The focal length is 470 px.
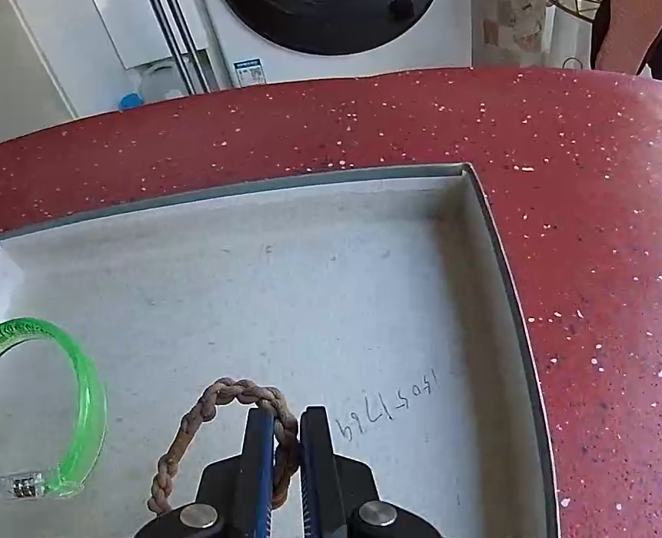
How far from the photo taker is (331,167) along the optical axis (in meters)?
0.28

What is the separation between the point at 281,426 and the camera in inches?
4.60

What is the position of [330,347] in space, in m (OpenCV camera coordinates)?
(0.000, 0.034, 0.206)

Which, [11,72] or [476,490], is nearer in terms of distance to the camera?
[476,490]

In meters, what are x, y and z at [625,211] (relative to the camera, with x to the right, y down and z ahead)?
(0.173, -0.036, 0.237)

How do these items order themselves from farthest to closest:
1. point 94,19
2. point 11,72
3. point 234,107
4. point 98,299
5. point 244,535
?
1. point 94,19
2. point 11,72
3. point 234,107
4. point 98,299
5. point 244,535

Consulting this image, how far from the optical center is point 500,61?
1099 mm

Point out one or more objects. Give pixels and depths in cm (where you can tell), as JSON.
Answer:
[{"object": "green bangle", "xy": [88, 395]}, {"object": "tray", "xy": [295, 272], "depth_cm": 23.4}, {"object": "braided bracelet", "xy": [211, 403]}]

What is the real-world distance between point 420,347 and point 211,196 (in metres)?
0.13

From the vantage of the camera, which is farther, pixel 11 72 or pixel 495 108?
pixel 11 72

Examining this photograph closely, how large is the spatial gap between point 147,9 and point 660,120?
106.8 centimetres

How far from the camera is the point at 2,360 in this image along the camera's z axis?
0.23m

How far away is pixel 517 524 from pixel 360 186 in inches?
6.59

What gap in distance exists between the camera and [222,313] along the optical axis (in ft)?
0.74

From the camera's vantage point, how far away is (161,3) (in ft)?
2.49

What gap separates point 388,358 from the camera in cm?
19.9

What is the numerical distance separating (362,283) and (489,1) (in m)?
1.07

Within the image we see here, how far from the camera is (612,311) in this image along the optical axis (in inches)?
7.91
